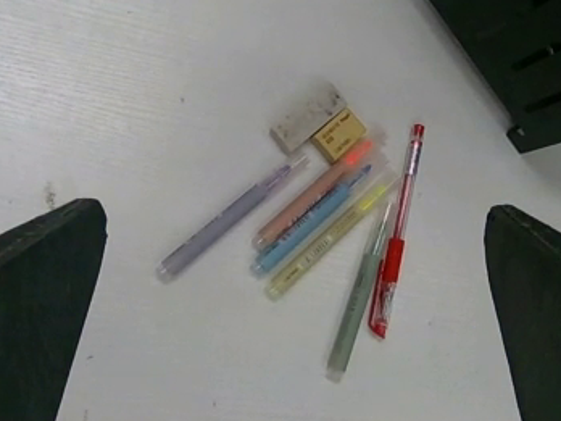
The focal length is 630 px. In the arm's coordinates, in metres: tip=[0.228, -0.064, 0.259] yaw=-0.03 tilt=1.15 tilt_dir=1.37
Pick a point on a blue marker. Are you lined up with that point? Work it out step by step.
Blue marker: at (332, 200)
Going straight down, the gripper lands at: (160, 263)
Offset right in the picture ≈ 0.107 m
Offset up in the picture ≈ 0.042 m
Picture right, in the arm's axes = (cos(yaw), sin(yaw)) = (cos(-0.03), sin(-0.03)) = (1.000, -0.030)
Picture up, in the arm's axes = (-sin(yaw), cos(yaw)) = (0.030, 1.000)
Move = offset right × picture right + offset up × picture up = 0.107 × (1.000, -0.030) + 0.042 × (0.030, 1.000) = (0.108, 0.039) m
Goal = tip + move = (0.228, -0.064) + (0.108, 0.039) = (0.336, -0.025) m
Length of the move = √(0.108² + 0.039²) = 0.115 m
Lined up (within 0.02 m)? 0.115 ≥ 0.02, so no
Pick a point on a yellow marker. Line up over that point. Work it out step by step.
Yellow marker: at (300, 265)
Going straight down, the gripper lands at: (160, 263)
Offset right in the picture ≈ 0.085 m
Offset up in the picture ≈ 0.001 m
Picture right, in the arm's axes = (cos(yaw), sin(yaw)) = (cos(-0.03), sin(-0.03)) = (1.000, -0.030)
Picture up, in the arm's axes = (-sin(yaw), cos(yaw)) = (0.030, 1.000)
Move = offset right × picture right + offset up × picture up = 0.085 × (1.000, -0.030) + 0.001 × (0.030, 1.000) = (0.085, -0.002) m
Goal = tip + move = (0.228, -0.064) + (0.085, -0.002) = (0.313, -0.066) m
Length of the move = √(0.085² + (-0.002)²) = 0.085 m
Already lined up (within 0.02 m)? 0.085 ≥ 0.02, so no
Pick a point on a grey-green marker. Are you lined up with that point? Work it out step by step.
Grey-green marker: at (376, 244)
Going straight down, the gripper lands at: (160, 263)
Offset right in the picture ≈ 0.141 m
Offset up in the picture ≈ 0.015 m
Picture right, in the arm's axes = (cos(yaw), sin(yaw)) = (cos(-0.03), sin(-0.03)) = (1.000, -0.030)
Picture up, in the arm's axes = (-sin(yaw), cos(yaw)) = (0.030, 1.000)
Move = offset right × picture right + offset up × picture up = 0.141 × (1.000, -0.030) + 0.015 × (0.030, 1.000) = (0.141, 0.011) m
Goal = tip + move = (0.228, -0.064) + (0.141, 0.011) = (0.369, -0.053) m
Length of the move = √(0.141² + 0.011²) = 0.141 m
Lined up (within 0.02 m)? 0.141 ≥ 0.02, so no
